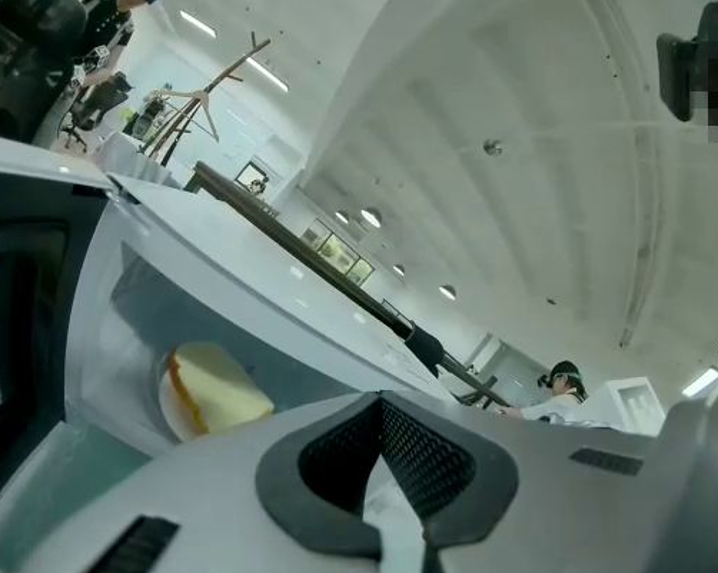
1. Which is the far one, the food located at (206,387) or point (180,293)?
point (180,293)
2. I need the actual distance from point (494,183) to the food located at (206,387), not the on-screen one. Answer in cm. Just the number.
353.0
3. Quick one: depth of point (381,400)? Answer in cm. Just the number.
9.8
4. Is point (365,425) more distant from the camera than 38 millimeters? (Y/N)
Y
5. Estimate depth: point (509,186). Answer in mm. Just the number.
2425
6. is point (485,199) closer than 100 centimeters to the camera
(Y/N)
N
